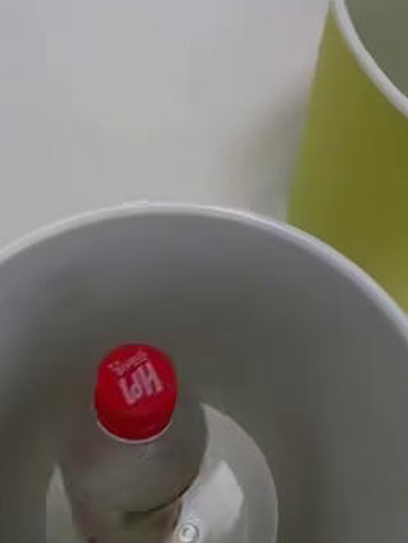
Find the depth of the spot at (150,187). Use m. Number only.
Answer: 0.495
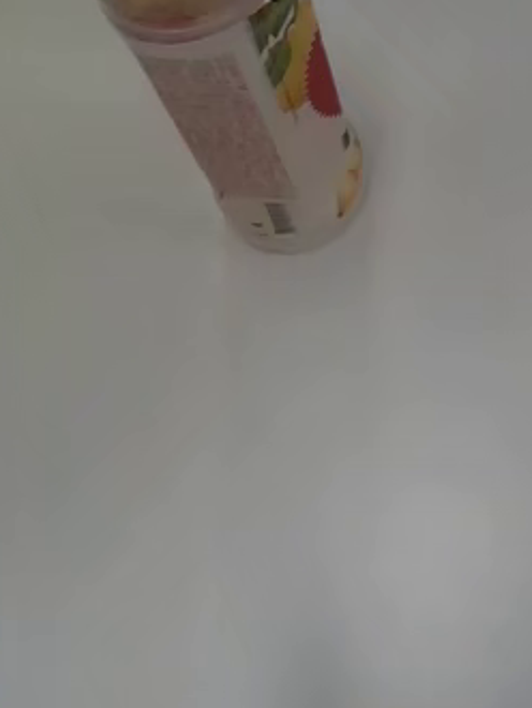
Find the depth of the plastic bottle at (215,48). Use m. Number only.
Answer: 0.263
